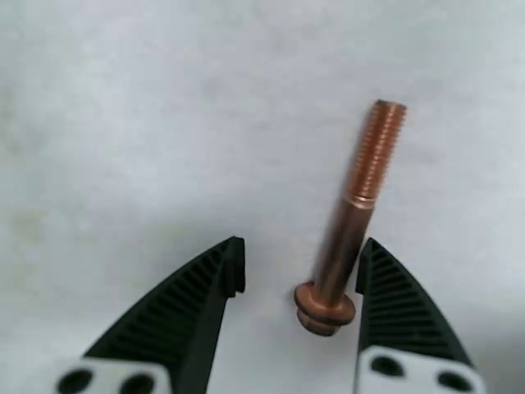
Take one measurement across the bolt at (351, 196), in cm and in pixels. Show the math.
Physical size ≈ 8.4 cm
Edge pixels: (317, 333), (375, 101)
Apparent size = sqrt((375 - 317)^2 + (333 - 101)^2) = 239 px
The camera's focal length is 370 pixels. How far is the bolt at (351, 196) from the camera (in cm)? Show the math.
Distance from the camera = focal length * physical size / apparent size = 370 * 8.4 / 239 = 13.0 cm
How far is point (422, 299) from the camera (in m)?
0.09
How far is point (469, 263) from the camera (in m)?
0.14
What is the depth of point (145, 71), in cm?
11.1
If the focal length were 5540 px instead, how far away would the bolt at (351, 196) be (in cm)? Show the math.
Distance from the camera = focal length * physical size / apparent size = 5540 * 8.4 / 239 = 194.7 cm
